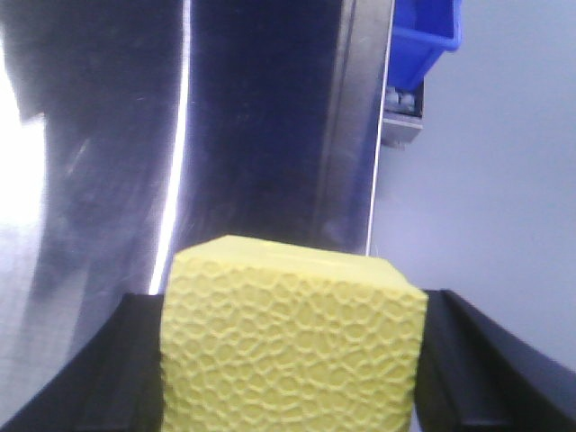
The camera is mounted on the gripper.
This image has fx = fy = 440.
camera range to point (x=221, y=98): 302 millimetres.
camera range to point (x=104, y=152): 284 millimetres.
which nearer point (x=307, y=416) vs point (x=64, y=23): Point (x=307, y=416).
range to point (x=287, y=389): 91 millimetres.
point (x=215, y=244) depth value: 109 millimetres.
